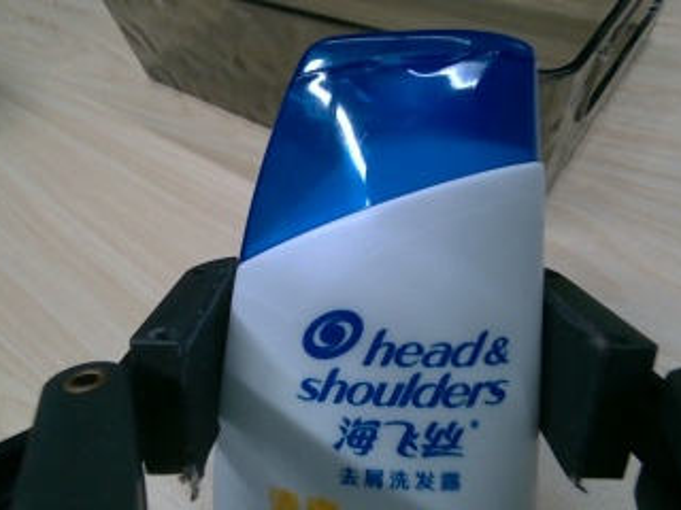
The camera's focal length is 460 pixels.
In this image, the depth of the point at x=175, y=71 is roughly 0.266 meters.
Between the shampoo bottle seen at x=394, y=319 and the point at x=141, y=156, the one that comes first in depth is the shampoo bottle seen at x=394, y=319.
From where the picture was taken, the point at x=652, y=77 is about 0.227 meters away.
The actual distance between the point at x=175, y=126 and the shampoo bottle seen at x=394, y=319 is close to 0.236 meters.
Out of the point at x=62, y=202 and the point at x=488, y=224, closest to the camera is the point at x=488, y=224.
